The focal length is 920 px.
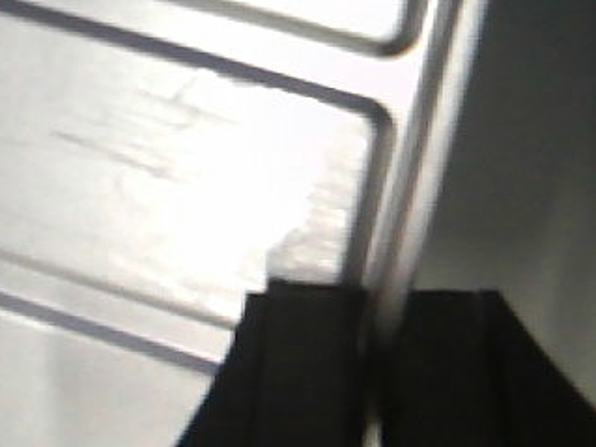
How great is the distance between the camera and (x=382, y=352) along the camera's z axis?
4.31 inches

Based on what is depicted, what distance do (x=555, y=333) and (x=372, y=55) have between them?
0.451 feet

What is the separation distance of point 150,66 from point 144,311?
0.037 metres

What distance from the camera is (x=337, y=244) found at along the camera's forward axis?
12.6 centimetres

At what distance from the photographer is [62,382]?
15.3 centimetres

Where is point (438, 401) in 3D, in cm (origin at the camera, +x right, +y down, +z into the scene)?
(1.4, 1.7, 9.3)

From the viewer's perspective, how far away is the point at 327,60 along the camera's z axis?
0.416 feet

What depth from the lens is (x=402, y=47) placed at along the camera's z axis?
0.408 feet

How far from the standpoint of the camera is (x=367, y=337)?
0.110 meters

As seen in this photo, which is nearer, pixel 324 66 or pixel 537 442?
pixel 537 442

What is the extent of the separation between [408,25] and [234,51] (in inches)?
0.98

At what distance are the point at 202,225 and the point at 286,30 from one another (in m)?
0.031

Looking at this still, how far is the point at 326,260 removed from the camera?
0.414 ft

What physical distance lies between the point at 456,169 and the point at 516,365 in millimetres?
140

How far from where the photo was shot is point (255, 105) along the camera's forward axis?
0.130m

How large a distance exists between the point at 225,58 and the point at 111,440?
0.220ft

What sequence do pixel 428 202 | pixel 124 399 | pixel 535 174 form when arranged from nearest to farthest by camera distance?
pixel 428 202 → pixel 124 399 → pixel 535 174

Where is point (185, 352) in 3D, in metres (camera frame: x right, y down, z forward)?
(-0.017, 0.019, 0.144)

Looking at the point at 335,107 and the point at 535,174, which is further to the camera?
the point at 535,174

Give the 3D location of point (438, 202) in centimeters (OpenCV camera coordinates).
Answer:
(3.5, -0.5, 23.1)

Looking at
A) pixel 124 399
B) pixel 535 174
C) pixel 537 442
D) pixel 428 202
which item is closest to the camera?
pixel 537 442

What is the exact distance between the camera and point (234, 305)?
0.453 feet
